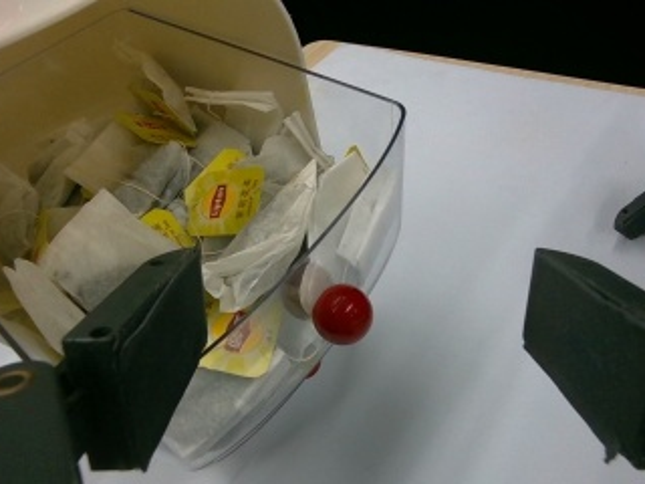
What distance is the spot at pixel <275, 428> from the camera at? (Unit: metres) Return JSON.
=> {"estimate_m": 0.244}
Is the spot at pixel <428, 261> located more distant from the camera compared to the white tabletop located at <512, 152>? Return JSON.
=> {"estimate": false}
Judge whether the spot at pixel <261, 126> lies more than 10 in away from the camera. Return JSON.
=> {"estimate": false}
